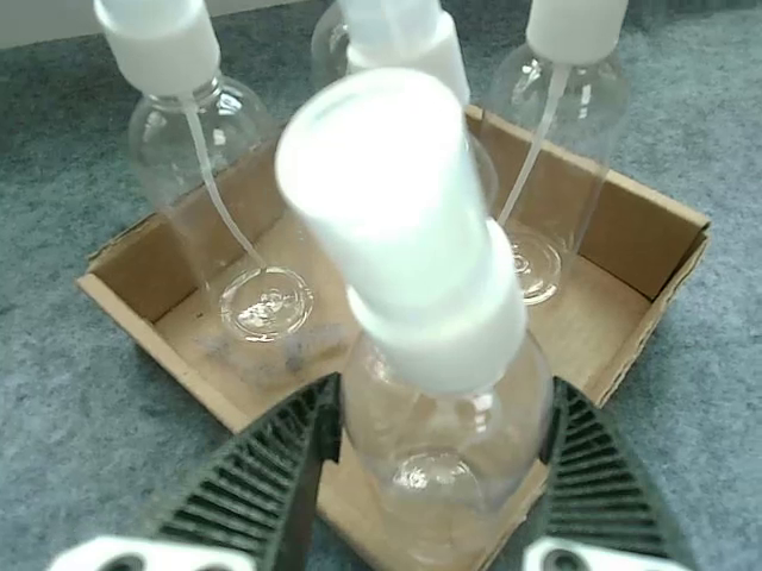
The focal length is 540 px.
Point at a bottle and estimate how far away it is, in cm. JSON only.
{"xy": [560, 88], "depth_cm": 15.0}
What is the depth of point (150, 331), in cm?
16.5
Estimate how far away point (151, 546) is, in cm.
6.9
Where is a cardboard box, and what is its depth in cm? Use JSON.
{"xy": [644, 244], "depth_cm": 20.0}
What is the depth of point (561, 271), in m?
0.209
